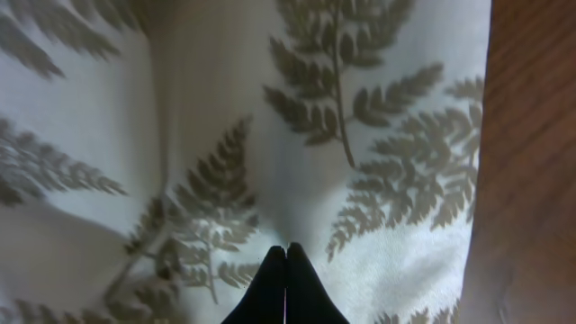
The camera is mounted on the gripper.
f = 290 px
Judging from the image, how far is the surface at column 105, row 138 from the surface at column 223, row 39 in inches?
Answer: 2.0 inches.
Tell me how far into the scene the surface at column 105, row 138 sits, measured from the camera. In inches, please.
Answer: 3.9 inches.
what depth is the surface at column 223, row 39 at
In inches, please.
Answer: 3.6 inches.
